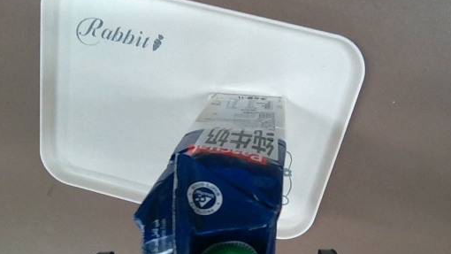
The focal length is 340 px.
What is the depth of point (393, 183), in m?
0.35
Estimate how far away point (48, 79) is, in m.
0.35
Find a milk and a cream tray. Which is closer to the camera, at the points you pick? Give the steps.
Milk: at (221, 219), depth ≈ 15.8 cm
Cream tray: at (114, 112), depth ≈ 36.0 cm
Depths: 15.8 < 36.0
Answer: milk
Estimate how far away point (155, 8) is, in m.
0.32
